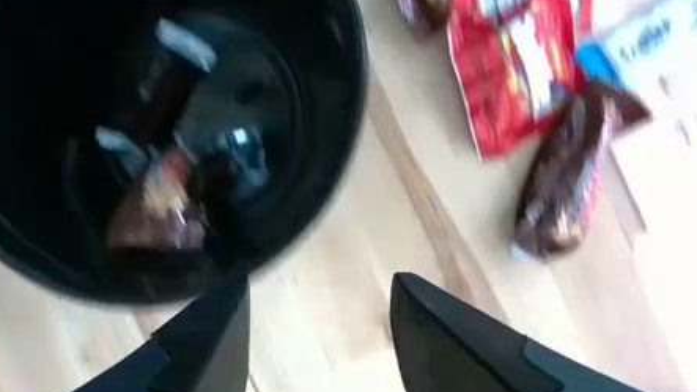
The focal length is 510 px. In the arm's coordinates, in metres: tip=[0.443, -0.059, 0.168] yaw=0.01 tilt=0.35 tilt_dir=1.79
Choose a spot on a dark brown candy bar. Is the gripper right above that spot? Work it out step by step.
Dark brown candy bar: pixel (604, 109)
Where the gripper would land: (328, 241)
Offset right in the picture ≈ 0.135 m
Offset up in the picture ≈ 0.068 m
Picture right, in the arm's axes = (cos(yaw), sin(yaw)) = (cos(0.01), sin(0.01)) = (1.000, 0.010)
Picture up, in the arm's axes = (-sin(yaw), cos(yaw)) = (-0.010, 1.000)
Move = offset right × picture right + offset up × picture up = 0.135 × (1.000, 0.010) + 0.068 × (-0.010, 1.000) = (0.134, 0.069) m
Target = tip + move = (0.443, -0.059) + (0.134, 0.069) = (0.577, 0.010) m
Distance to move = √(0.134² + 0.069²) = 0.151 m
Lined up (within 0.02 m)? 0.151 ≥ 0.02, so no
